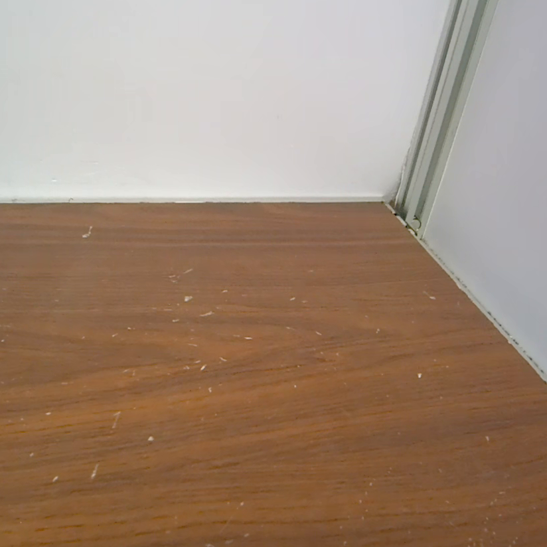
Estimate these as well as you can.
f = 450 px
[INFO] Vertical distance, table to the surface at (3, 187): 2 centimeters
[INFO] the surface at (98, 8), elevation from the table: 16 centimeters
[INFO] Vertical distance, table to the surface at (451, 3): 17 centimeters
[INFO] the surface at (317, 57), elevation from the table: 13 centimeters
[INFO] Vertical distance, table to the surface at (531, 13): 17 centimeters
